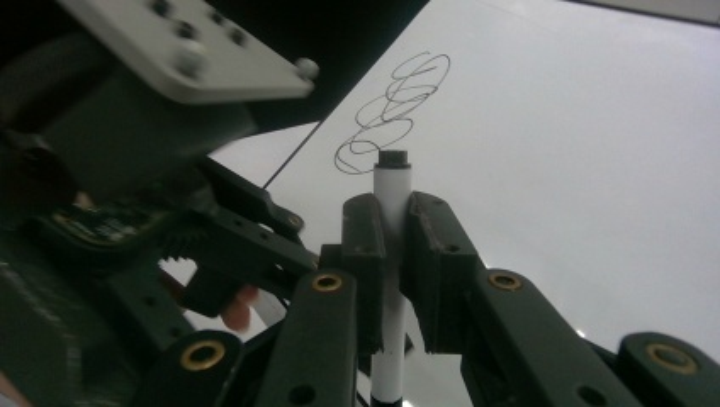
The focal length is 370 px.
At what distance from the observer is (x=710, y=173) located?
0.183 m

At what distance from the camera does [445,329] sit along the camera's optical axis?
0.095 metres

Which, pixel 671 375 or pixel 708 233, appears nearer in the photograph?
pixel 671 375

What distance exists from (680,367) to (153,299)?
0.103 meters

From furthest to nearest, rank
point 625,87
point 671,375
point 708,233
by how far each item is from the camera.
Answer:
1. point 625,87
2. point 708,233
3. point 671,375

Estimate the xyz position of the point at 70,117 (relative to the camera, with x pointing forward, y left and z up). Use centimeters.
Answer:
(6.8, 5.4, 1.6)

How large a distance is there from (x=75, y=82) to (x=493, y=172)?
0.705 ft

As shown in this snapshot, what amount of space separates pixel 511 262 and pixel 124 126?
193 mm

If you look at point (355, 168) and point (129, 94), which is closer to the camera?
point (129, 94)

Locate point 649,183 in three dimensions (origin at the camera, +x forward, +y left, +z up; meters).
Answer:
(0.192, -0.152, 0.010)

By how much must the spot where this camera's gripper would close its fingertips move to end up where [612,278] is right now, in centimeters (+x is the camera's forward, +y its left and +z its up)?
(6.8, -11.6, -3.1)

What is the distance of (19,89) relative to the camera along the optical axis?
67 mm

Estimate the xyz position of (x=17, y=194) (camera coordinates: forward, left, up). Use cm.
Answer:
(7.4, 6.9, 0.2)

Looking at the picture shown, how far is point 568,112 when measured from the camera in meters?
0.230

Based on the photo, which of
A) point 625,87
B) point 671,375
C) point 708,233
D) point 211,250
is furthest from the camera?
point 625,87

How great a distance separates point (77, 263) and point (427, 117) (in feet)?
0.792

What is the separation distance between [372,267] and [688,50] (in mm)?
253

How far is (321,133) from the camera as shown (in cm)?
32.0

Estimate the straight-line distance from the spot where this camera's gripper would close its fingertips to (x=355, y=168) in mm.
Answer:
173

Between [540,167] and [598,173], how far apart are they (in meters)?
0.030

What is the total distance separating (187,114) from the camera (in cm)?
7.1

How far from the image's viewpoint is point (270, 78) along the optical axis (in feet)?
0.258

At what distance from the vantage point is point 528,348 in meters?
0.065

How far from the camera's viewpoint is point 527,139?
0.234 meters

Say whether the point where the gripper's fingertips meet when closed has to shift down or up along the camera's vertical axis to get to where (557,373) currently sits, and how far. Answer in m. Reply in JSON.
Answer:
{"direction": "down", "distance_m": 0.021}

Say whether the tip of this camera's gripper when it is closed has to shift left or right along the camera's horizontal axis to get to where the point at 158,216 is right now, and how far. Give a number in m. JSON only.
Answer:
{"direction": "left", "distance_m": 0.057}
